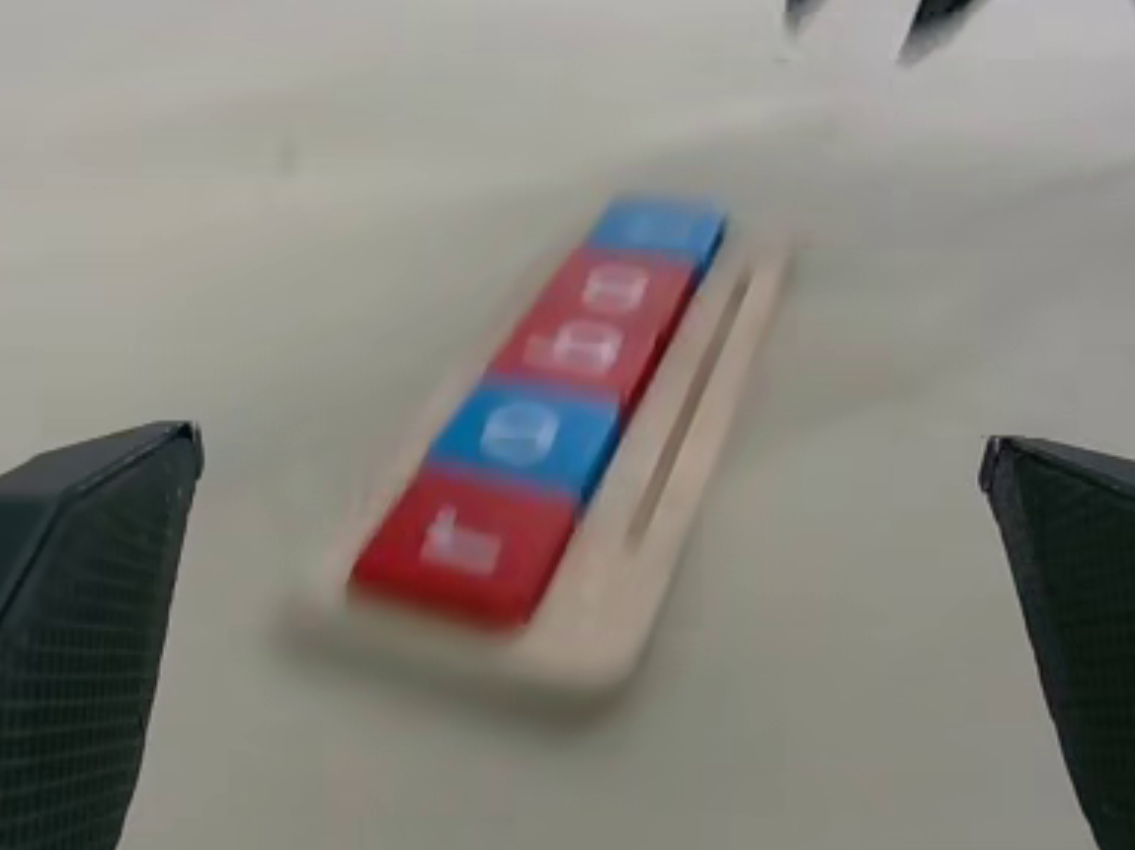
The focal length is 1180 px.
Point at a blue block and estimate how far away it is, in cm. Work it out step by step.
Pixel: (517, 433)
Edge pixels: (453, 416), (609, 456)
Size in the image = sqrt((609 - 453)^2 + (456 - 416)^2) = 161 px
True size ≈ 3.5 cm
Depth = focal length * true size / size in the image = 1180 * 3.5 / 161 = 25.7 cm
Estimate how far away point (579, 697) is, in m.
0.209
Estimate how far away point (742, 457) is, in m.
0.273
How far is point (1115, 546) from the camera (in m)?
0.083
